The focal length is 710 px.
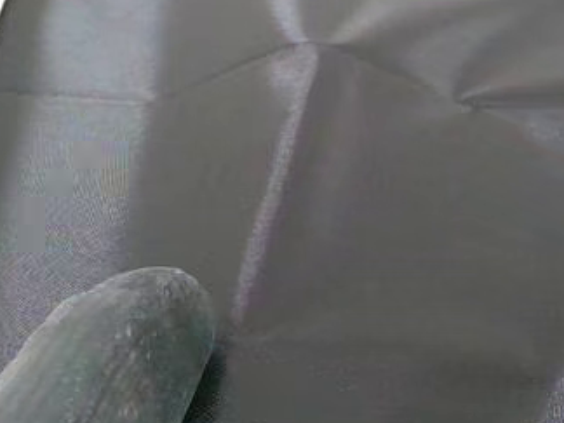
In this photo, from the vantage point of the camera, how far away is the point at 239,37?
19.9 cm

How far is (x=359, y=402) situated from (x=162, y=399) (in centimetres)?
3.5

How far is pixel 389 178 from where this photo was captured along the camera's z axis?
147mm

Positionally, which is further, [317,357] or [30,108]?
[30,108]

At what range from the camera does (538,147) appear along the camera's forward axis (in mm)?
149

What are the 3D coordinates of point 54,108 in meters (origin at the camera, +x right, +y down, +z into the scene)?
(-0.053, -0.024, 0.172)

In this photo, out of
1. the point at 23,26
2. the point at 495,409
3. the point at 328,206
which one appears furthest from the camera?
the point at 23,26

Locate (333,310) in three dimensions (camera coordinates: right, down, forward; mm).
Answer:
(9, 17, 118)

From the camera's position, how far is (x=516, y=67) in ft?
0.580

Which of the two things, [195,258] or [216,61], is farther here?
[216,61]

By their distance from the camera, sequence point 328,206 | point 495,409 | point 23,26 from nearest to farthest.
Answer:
point 495,409 → point 328,206 → point 23,26

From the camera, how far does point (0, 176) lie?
149 millimetres

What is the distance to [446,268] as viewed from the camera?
125 mm

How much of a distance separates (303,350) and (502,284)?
1.46 inches

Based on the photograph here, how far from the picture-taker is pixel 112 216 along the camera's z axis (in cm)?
14.0

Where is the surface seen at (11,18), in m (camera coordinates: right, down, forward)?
(-0.074, -0.053, 0.202)

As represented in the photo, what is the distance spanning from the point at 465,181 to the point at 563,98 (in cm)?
4.1

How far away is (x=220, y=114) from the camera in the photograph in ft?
0.545

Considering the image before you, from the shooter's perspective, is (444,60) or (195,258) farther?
(444,60)

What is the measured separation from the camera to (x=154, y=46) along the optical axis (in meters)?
0.199

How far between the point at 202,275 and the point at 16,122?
68mm

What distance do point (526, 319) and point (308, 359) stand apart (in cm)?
3.6
